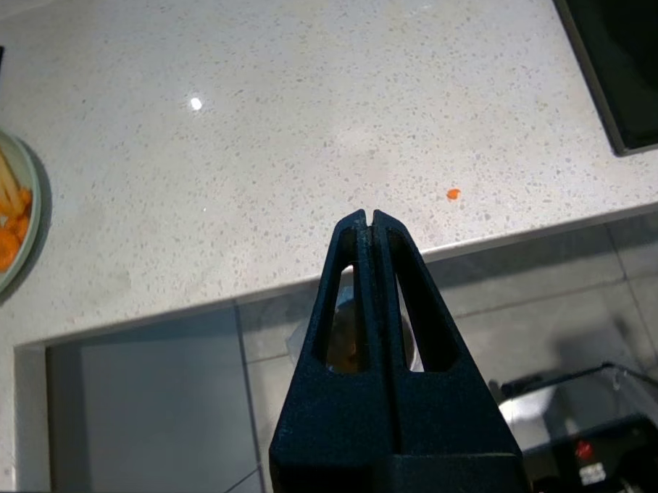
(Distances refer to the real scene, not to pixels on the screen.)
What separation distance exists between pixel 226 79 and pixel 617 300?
1.091 metres

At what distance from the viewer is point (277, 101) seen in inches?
17.42

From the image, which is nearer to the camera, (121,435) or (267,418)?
(121,435)

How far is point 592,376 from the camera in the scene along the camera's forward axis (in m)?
0.888

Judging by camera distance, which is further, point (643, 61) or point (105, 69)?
point (105, 69)

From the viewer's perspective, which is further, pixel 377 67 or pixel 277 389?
pixel 277 389

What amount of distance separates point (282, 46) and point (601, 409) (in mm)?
842

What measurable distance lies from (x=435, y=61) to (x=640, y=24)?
178 millimetres

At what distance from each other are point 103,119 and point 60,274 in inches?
6.06

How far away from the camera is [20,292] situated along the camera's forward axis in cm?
41.6

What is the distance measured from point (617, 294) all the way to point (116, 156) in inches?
45.54

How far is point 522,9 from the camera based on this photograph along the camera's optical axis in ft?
1.453

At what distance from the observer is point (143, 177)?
435 mm

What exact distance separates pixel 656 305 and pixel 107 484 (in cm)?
120.4

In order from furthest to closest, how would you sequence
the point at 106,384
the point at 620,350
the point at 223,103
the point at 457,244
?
the point at 620,350 → the point at 106,384 → the point at 223,103 → the point at 457,244

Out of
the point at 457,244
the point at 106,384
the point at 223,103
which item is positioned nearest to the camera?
the point at 457,244

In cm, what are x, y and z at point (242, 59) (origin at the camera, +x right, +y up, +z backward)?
(-8.4, 18.1, -45.9)

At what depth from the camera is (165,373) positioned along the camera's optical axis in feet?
2.302

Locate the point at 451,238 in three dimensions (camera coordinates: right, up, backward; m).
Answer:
(0.101, 0.007, -0.391)

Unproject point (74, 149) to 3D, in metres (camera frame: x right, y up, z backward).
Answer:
(-0.243, 0.093, -0.450)

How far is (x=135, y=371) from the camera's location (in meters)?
0.614

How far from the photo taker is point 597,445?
84.3 cm

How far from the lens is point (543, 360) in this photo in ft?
3.686
